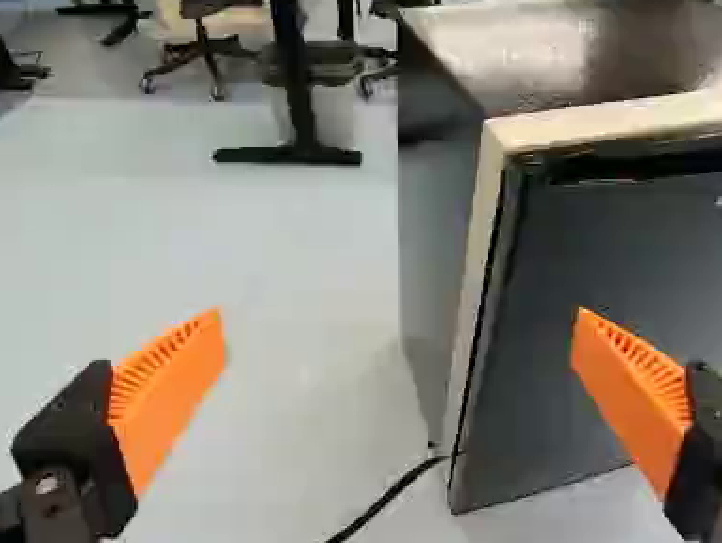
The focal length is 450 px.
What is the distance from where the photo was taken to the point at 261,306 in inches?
50.61

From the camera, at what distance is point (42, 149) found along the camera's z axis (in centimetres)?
195.9

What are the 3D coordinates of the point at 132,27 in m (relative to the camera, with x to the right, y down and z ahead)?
(-1.518, -1.630, 2.963)

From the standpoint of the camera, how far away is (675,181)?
1.148 ft

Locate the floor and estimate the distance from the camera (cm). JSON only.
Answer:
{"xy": [272, 259], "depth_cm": 140.9}

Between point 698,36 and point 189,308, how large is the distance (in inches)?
49.45

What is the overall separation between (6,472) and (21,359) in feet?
0.98

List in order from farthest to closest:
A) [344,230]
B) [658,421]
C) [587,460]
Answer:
[344,230] → [587,460] → [658,421]

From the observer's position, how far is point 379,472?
972 mm

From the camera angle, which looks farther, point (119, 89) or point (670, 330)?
point (119, 89)

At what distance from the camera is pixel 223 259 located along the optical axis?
1.42 meters

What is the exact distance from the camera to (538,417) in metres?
0.65

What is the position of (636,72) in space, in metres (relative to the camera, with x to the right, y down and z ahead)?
(0.289, -0.208, 0.428)

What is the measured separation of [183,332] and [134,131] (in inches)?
85.68

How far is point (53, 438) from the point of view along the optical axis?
0.12m

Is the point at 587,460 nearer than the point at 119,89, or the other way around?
the point at 587,460

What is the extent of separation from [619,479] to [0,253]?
1823mm

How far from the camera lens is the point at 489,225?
1.371 feet

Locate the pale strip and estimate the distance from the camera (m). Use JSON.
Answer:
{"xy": [683, 112], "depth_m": 0.371}
